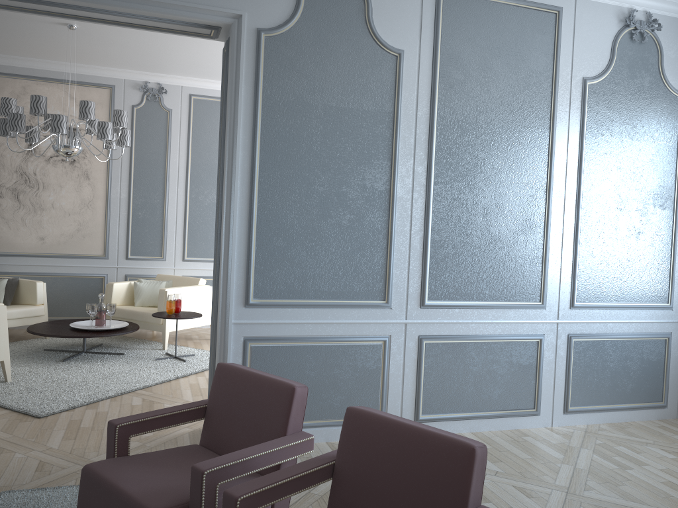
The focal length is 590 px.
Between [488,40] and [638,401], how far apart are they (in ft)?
8.27

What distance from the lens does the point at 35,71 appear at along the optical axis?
597 centimetres

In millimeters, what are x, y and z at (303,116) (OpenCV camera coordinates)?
(-188, -677, 3111)

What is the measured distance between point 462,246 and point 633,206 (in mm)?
1267

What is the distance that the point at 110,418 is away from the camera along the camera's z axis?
3.43 meters

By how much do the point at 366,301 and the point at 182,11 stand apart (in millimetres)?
1777

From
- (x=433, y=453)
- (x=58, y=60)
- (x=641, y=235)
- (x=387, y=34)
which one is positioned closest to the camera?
(x=433, y=453)

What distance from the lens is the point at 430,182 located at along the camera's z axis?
3.33m

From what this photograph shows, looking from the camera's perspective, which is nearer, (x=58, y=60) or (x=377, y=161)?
(x=377, y=161)

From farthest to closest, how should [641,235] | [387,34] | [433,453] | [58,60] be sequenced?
[58,60] > [641,235] > [387,34] > [433,453]

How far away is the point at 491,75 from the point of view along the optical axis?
3.44 meters

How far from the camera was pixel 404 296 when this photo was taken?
332 centimetres

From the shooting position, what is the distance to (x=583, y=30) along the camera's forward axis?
143 inches

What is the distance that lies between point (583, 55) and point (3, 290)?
17.0 feet

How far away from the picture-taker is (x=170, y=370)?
4.55 m

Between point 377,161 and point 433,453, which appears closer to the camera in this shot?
point 433,453

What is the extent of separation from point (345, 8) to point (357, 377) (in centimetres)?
201

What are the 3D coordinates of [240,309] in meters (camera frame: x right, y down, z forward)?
(-0.51, 0.34, 3.04)

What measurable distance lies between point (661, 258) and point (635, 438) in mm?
1184

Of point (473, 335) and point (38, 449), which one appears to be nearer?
point (38, 449)

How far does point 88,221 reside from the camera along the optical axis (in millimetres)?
6172

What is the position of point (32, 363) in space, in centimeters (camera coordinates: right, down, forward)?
(-239, 93, 458)

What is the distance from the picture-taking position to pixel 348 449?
174cm
